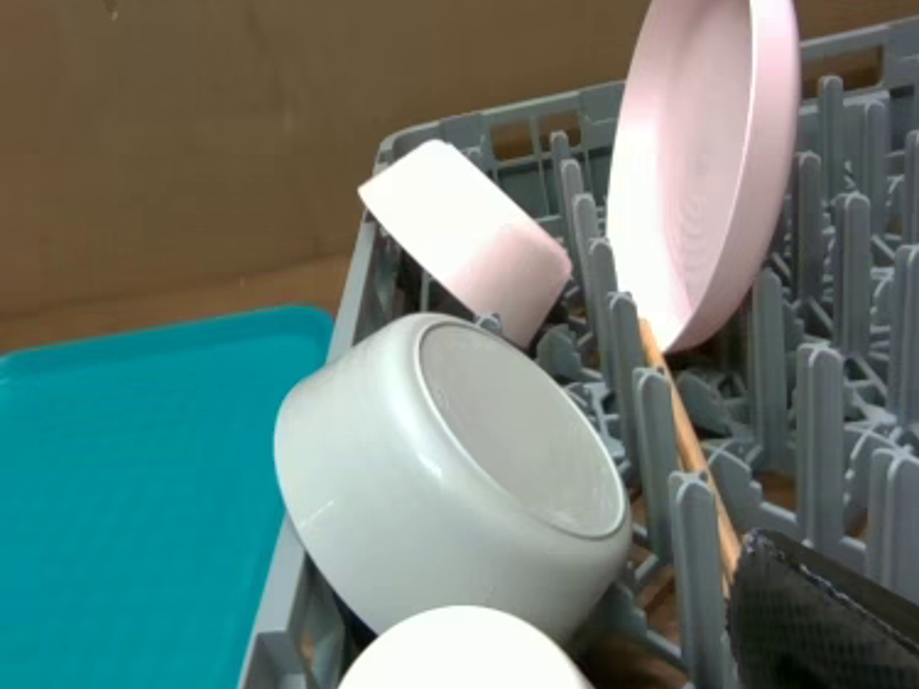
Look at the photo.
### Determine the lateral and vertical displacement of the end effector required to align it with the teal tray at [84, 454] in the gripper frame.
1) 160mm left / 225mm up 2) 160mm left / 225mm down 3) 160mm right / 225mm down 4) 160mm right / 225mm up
2) 160mm left / 225mm down

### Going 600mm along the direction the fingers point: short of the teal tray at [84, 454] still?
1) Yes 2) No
2) No

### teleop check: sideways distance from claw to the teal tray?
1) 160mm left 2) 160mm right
1) 160mm left

